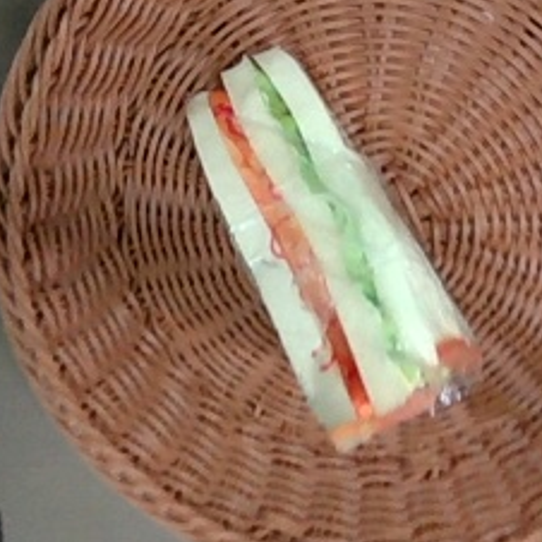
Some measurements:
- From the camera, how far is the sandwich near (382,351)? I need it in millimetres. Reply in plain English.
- Its depth is about 280 mm.
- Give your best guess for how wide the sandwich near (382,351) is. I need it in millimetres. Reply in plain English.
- That'd be about 51 mm.
